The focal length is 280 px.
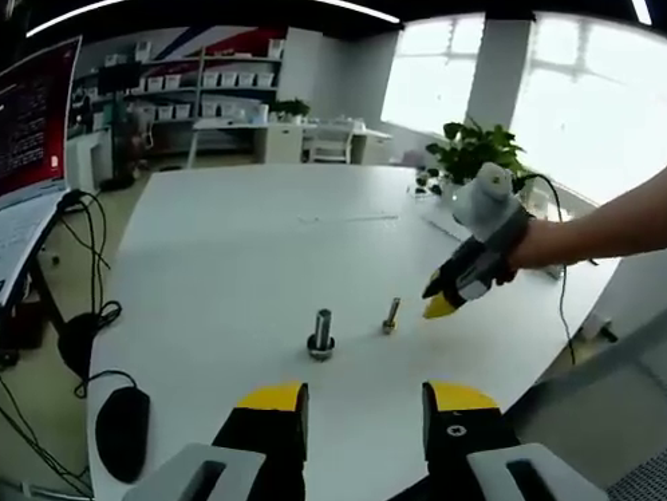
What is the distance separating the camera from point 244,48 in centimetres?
417.0

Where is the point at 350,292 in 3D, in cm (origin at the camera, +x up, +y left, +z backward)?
(-7.1, -2.8, -47.6)

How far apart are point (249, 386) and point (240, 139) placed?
4682mm

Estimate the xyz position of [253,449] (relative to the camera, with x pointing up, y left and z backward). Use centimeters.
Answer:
(-5.6, 2.4, -6.4)

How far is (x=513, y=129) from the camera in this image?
2.386 m

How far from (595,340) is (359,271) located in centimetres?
225.6

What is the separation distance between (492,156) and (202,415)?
118.0 cm

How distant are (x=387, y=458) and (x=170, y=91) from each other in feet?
18.278

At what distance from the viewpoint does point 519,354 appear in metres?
0.369

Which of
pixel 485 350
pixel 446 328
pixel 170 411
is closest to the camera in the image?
pixel 170 411

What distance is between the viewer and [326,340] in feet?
1.125

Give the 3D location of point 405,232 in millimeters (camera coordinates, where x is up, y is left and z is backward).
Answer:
(47, -185, -718)

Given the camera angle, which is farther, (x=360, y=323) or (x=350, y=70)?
(x=350, y=70)

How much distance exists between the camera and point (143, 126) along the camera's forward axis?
350.8 centimetres

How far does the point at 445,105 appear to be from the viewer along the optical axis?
3.224 m

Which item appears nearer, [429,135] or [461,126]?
[461,126]

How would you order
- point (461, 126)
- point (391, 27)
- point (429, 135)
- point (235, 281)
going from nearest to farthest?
1. point (235, 281)
2. point (461, 126)
3. point (429, 135)
4. point (391, 27)

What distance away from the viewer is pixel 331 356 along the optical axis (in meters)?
0.353

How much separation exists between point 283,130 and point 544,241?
3079 millimetres

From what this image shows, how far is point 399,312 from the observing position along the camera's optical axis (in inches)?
17.48

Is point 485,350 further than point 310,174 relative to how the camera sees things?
No

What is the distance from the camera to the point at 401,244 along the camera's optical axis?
65.5 centimetres

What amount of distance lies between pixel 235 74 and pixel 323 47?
1797 millimetres
